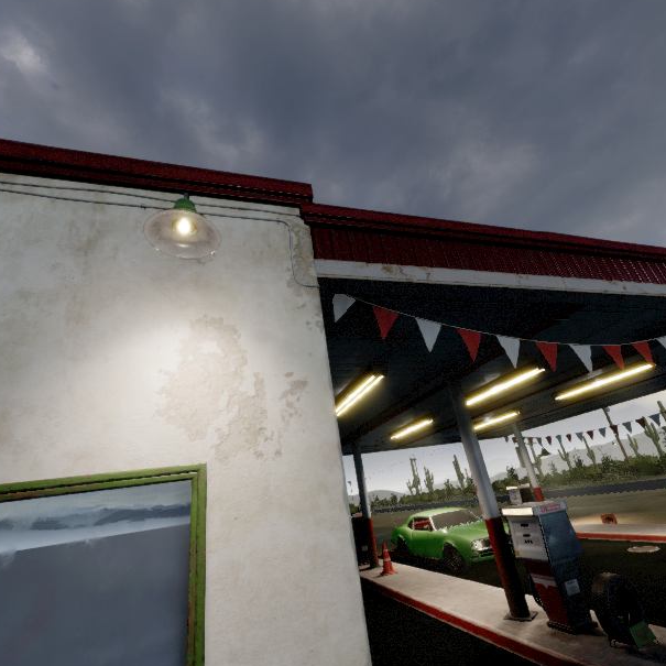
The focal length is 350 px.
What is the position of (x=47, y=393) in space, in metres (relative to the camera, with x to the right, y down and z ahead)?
(-1.71, 0.36, 2.14)

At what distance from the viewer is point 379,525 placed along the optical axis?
29996mm

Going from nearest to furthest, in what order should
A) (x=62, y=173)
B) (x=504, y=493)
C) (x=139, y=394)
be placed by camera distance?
1. (x=139, y=394)
2. (x=62, y=173)
3. (x=504, y=493)

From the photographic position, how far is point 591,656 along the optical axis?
12.9 ft

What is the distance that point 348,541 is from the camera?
2223 millimetres

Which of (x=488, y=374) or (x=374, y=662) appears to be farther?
(x=488, y=374)

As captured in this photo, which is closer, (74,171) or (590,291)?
(74,171)

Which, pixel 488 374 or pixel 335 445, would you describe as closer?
pixel 335 445

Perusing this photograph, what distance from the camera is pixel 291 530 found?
2.16m

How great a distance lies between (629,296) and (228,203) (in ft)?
16.0

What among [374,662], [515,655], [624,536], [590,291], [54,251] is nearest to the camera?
[54,251]

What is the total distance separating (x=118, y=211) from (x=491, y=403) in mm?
10994

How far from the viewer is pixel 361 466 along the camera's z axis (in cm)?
1191

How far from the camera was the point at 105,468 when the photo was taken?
6.72 ft

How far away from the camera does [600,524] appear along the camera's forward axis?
11895 millimetres

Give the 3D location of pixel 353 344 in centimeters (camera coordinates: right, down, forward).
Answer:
(32, 17, 531)

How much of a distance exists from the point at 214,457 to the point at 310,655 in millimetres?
1209

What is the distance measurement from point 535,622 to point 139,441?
6.21 metres

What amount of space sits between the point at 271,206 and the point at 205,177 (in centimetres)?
61

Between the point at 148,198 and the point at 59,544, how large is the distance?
2503mm

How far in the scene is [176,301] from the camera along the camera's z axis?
2.64 m

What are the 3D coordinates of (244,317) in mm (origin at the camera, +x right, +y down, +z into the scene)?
(-676, -119, 2733)

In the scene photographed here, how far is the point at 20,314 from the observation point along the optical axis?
7.55ft
